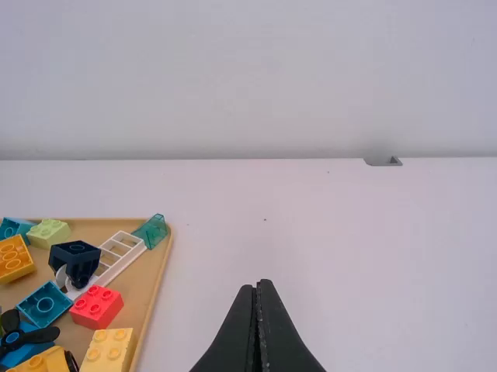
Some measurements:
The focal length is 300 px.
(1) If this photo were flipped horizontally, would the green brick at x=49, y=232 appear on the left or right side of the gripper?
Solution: right
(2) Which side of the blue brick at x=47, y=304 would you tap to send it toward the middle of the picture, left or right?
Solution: left
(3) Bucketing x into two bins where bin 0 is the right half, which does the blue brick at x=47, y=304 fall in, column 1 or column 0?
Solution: column 1
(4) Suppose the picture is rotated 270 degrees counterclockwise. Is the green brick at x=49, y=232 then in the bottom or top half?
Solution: top
